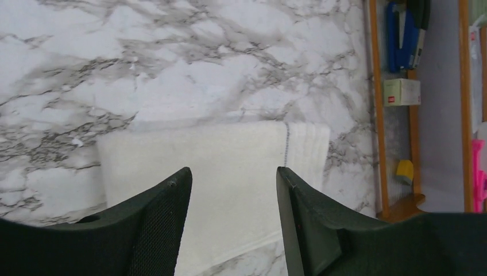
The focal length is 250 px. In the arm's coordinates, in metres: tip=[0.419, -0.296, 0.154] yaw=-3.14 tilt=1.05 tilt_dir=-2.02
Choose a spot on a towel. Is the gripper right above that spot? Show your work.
Towel: pixel (232, 153)
Spot straight below the gripper: (156, 160)
Gap right in the image ≈ 0.094 m
Gap up in the image ≈ 0.005 m
Image right, in the arm's axes = (cos(yaw), sin(yaw)) = (cos(-3.14), sin(-3.14)) = (-1.000, -0.002)
Image up, in the arm's axes = (-sin(yaw), cos(yaw)) = (0.002, -1.000)
Move = gap right × image right + gap up × image up = 0.094 × (-1.000, -0.002) + 0.005 × (0.002, -1.000) = (-0.094, -0.005) m
New position = tip + move = (0.419, -0.296) + (-0.094, -0.005) = (0.325, -0.301) m
Length of the move = √((-0.094)² + (-0.005)²) = 0.094 m
Lined up (within 0.02 m)? 0.094 ≥ 0.02, so no
